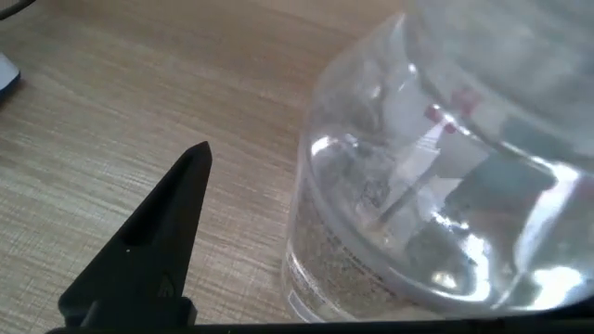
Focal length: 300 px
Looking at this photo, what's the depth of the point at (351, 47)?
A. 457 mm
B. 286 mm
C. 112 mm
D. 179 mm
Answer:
B
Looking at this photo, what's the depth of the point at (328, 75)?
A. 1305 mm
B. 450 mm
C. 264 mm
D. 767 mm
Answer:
C
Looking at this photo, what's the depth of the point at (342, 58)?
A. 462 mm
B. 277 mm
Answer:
B
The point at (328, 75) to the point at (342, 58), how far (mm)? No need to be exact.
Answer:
27 mm
